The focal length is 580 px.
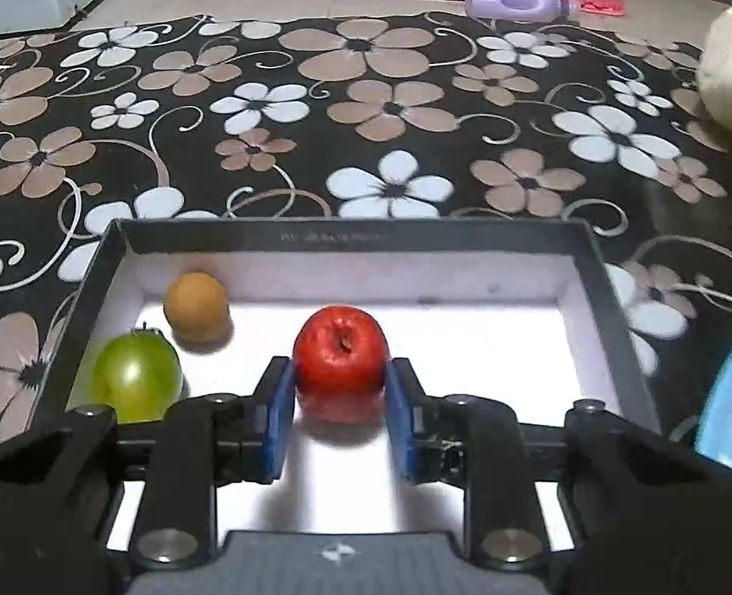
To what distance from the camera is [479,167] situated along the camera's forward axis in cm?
28.8

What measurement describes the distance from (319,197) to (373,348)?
5.16 inches

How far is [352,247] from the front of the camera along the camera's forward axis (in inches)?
8.07

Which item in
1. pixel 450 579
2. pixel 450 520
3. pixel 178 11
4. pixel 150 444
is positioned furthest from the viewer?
pixel 178 11

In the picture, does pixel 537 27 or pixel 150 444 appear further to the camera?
pixel 537 27

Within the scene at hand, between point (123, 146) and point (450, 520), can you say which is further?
point (123, 146)

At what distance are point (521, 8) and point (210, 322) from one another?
1462 mm

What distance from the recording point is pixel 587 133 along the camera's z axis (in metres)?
0.308

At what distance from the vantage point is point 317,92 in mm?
335

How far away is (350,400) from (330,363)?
0.012m

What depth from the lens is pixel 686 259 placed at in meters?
0.246

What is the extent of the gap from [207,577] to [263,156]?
0.259 m

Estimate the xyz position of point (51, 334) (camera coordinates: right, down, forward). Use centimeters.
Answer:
(-12.9, 1.8, 21.5)

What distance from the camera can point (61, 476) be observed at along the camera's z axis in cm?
7.3

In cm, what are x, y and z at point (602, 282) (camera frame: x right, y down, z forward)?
(7.9, -0.4, 18.3)

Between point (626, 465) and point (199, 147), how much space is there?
27.4cm

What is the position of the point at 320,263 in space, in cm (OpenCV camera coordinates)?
(-1.7, -1.2, 21.0)

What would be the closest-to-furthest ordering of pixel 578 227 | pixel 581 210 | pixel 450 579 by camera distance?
pixel 450 579 → pixel 578 227 → pixel 581 210

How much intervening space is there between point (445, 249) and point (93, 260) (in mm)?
124

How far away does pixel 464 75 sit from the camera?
35.1 centimetres

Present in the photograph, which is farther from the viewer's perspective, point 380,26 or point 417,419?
point 380,26

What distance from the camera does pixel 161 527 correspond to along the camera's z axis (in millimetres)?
65

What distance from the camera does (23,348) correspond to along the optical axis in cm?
21.0
